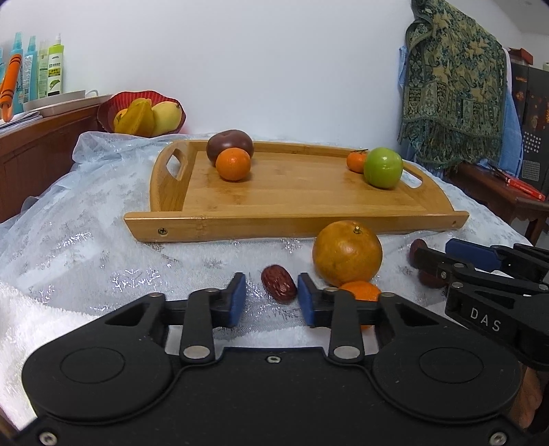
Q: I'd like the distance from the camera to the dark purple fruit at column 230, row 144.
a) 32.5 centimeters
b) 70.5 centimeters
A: a
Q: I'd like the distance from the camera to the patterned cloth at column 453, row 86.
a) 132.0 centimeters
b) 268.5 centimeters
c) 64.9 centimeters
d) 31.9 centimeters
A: c
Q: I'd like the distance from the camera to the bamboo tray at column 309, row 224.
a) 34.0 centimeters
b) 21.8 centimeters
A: b
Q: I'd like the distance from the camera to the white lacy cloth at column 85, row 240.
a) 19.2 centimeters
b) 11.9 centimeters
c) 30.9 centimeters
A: a
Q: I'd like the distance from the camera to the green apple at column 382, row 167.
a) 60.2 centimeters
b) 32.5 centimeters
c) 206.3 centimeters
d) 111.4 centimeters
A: b
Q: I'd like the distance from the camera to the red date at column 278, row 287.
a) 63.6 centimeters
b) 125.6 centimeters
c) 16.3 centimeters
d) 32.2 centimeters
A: c
